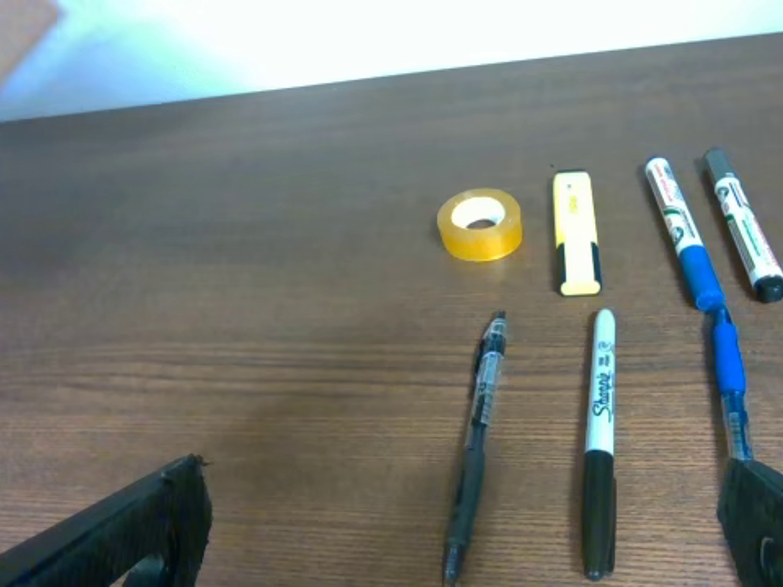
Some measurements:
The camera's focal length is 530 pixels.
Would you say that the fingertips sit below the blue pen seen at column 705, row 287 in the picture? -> Yes.
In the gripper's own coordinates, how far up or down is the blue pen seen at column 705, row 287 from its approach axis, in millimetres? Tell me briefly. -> Move 45 millimetres down.
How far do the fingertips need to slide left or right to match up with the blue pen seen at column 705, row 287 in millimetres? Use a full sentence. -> Measured sideways from the fingers, the position of the blue pen seen at column 705, row 287 is 125 millimetres right.
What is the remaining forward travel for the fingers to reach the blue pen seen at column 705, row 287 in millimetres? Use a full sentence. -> The blue pen seen at column 705, row 287 lies ahead of the gripper tips, along the gripper axis, by 188 millimetres.
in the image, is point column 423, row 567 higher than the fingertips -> No.
